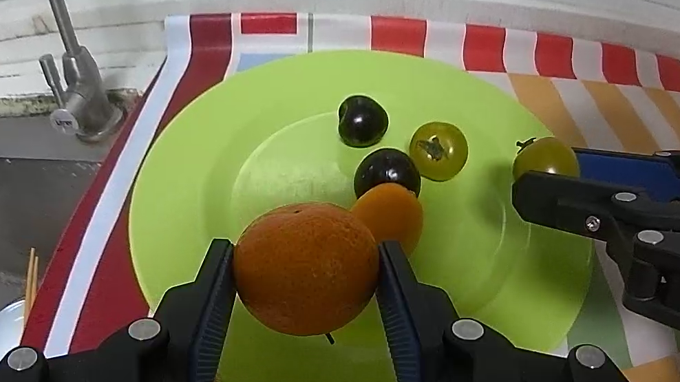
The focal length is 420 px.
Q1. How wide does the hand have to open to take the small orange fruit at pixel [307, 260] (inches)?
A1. 1.5 inches.

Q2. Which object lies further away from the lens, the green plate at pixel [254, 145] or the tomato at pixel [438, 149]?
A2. The green plate.

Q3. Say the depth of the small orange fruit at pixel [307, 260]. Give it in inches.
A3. 3.9 inches.

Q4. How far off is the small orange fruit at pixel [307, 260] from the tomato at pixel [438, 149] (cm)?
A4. 11.7 centimetres.

